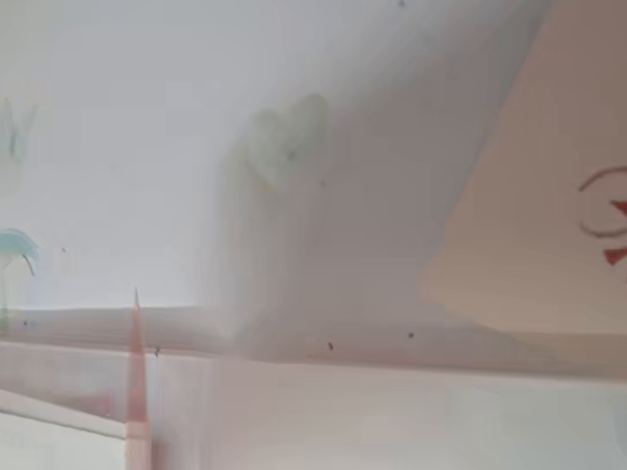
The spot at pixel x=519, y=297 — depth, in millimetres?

186mm

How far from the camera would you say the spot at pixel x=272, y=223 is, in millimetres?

231mm

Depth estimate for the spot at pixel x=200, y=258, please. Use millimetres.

246mm

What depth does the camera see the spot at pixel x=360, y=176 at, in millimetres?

217mm

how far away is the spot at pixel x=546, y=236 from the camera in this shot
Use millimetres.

186mm

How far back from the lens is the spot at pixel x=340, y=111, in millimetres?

225mm

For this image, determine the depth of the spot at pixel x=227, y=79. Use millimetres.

254mm

